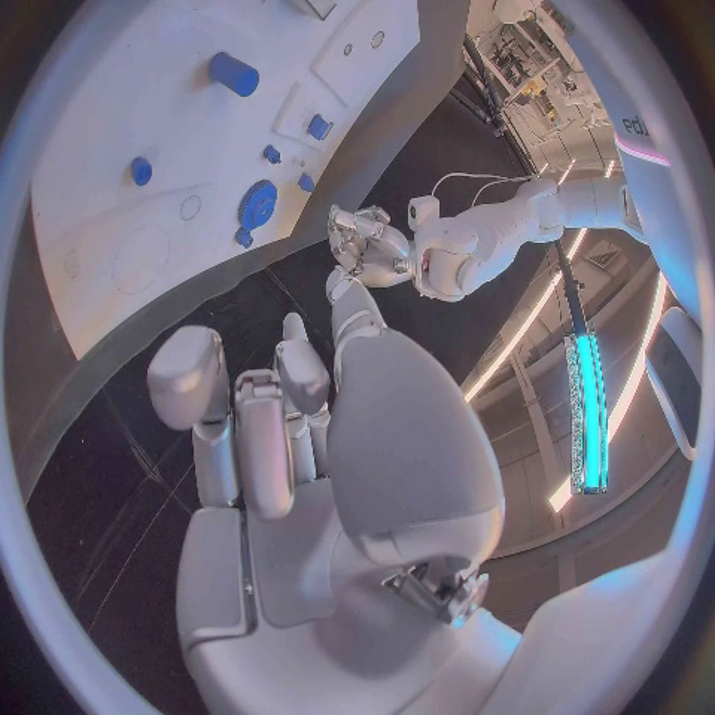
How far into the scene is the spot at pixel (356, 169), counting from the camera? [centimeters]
41 cm.

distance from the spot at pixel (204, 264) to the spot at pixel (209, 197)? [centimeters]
9 cm.

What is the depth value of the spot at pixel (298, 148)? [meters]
0.21 m.

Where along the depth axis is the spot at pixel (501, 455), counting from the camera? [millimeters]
2094 mm.

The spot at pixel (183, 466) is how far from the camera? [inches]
19 in.

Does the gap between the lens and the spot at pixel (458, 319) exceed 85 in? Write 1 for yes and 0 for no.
0

